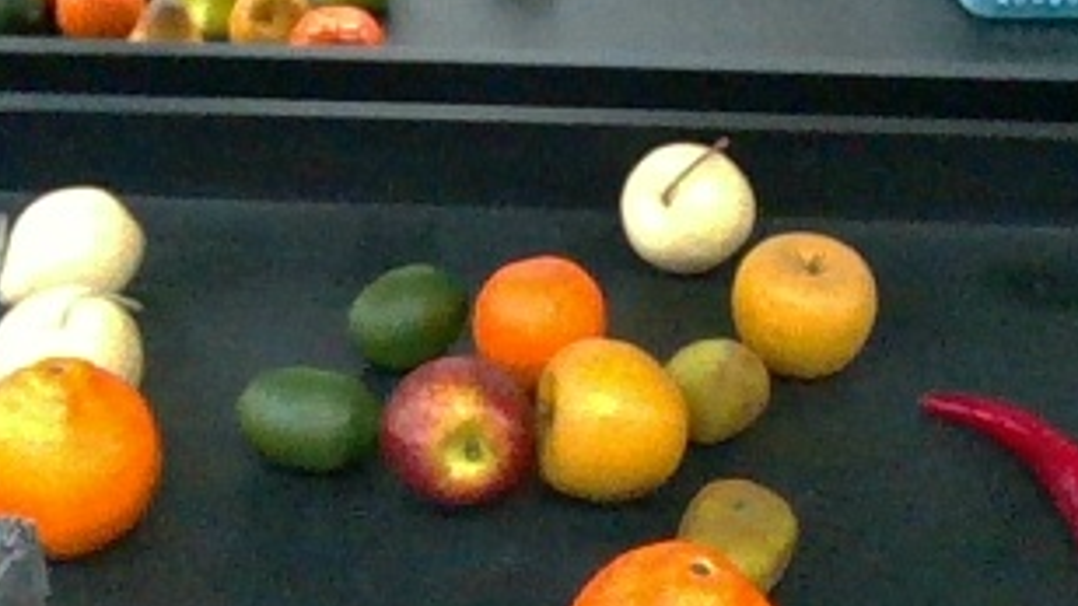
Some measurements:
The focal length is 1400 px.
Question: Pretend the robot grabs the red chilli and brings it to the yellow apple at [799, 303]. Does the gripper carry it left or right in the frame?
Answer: Left.

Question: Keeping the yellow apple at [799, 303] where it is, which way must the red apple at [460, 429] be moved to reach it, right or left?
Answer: Right.

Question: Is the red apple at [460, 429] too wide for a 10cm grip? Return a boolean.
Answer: False

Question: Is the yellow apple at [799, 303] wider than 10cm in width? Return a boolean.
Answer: False

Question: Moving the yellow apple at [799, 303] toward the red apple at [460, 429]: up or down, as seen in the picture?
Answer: Down.

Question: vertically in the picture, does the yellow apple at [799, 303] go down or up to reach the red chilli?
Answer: Down.

